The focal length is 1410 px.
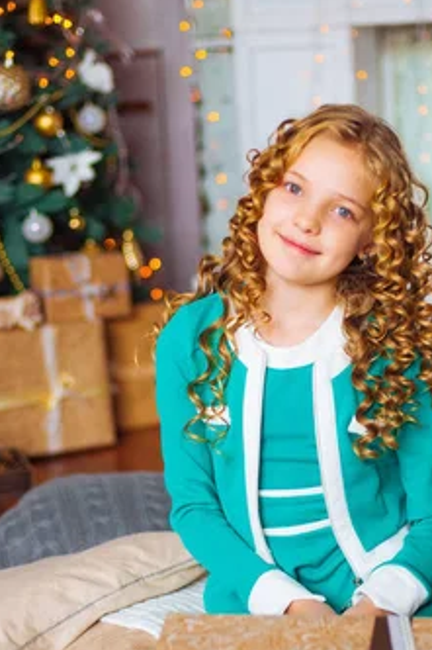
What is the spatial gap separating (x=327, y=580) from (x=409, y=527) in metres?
0.16

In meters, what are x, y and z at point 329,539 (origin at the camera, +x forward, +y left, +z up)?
(2.16, -0.17, -0.33)

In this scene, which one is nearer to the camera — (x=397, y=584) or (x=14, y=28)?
(x=397, y=584)

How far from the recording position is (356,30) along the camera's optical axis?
5.61 m

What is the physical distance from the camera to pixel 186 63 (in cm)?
576

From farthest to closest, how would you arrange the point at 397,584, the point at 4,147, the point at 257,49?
the point at 257,49
the point at 4,147
the point at 397,584

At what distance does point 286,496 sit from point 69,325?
2.58m

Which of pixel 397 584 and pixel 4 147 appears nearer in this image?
pixel 397 584

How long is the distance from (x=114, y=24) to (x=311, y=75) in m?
0.80

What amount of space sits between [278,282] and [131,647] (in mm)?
620

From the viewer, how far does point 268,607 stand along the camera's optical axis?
2024 mm

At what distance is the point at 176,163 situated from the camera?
5.78 metres

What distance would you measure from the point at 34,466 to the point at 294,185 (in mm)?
2623

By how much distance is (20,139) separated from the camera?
459cm

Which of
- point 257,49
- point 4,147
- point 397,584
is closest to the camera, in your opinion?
point 397,584

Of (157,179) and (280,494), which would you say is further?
(157,179)

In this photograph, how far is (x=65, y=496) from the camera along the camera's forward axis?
121 inches

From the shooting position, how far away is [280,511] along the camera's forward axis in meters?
2.17

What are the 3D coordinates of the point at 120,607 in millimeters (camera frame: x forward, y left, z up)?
(2376, 163, -479)

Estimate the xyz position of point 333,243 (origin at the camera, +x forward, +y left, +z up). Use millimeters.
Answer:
(2127, -176, 122)

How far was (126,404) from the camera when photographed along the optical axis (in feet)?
16.3

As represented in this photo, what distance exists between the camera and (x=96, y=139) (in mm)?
4749

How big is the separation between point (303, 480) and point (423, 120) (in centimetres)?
394
